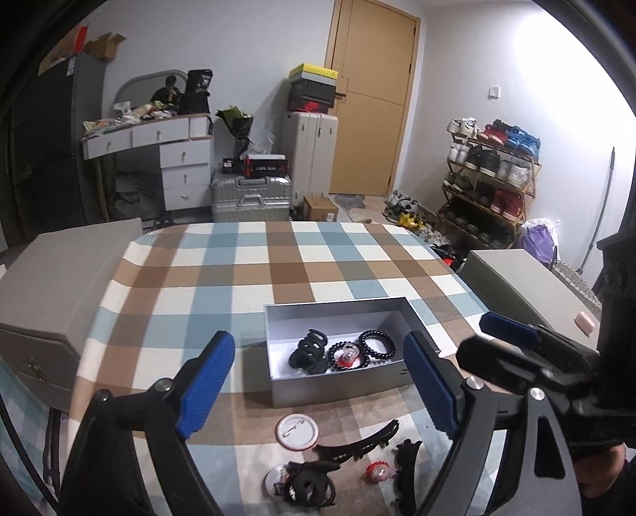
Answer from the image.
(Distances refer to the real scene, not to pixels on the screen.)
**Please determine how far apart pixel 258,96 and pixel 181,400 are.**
210 cm

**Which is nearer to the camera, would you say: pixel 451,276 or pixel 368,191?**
Pixel 451,276

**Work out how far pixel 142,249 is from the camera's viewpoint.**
41 cm

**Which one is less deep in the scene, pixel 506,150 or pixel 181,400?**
Pixel 181,400

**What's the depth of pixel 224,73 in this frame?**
132 cm

